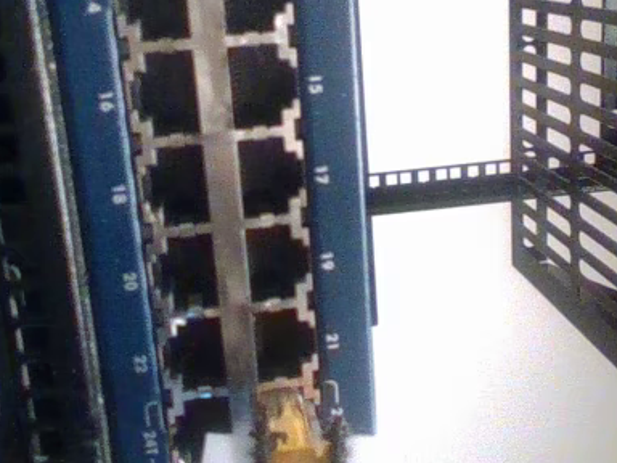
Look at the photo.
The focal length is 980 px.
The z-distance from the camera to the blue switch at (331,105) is 150 millimetres.
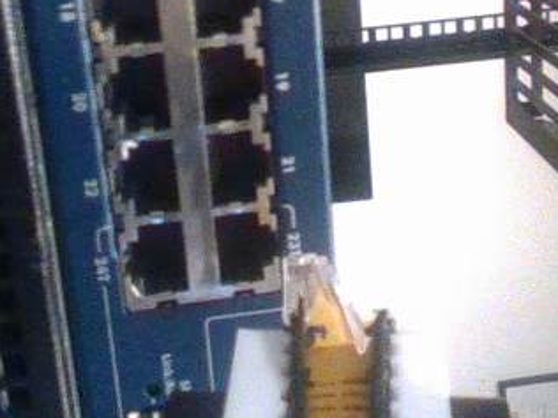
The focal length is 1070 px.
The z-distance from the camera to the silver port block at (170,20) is 164 millimetres.
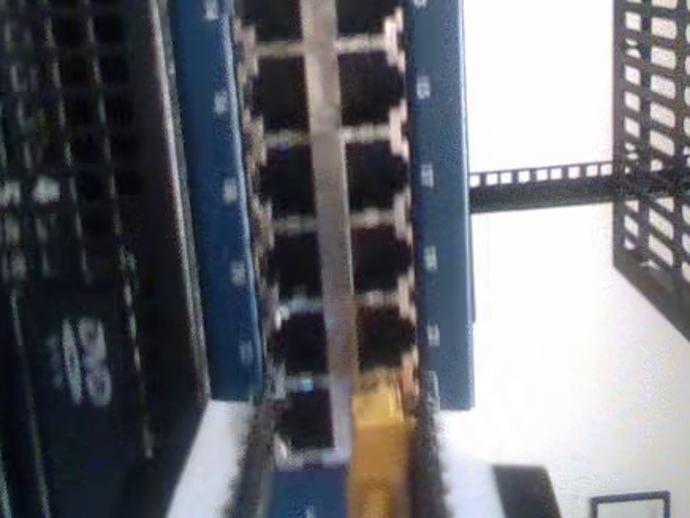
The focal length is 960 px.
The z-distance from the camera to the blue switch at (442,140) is 152 millimetres.
